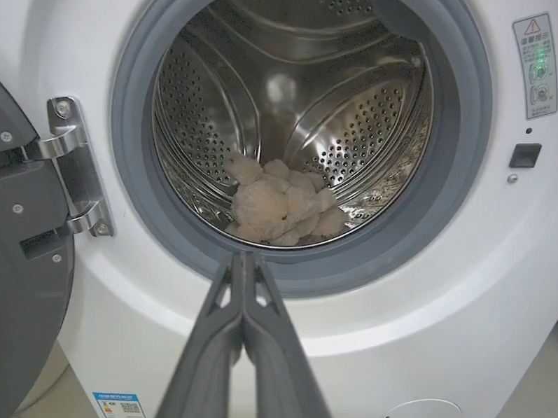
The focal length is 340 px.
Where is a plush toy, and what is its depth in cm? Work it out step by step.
Position in the image: (286, 209)
Edges: (233, 197), (339, 209)
Apparent size = sqrt((339 - 233)**2 + (209 - 197)**2) = 107 px
Physical size ~ 19.4 cm
Depth = focal length * physical size / apparent size = 340 * 19.4 / 107 = 61.6 cm
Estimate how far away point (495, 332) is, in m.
0.393
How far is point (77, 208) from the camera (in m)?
0.349
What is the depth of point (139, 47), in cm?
27.3
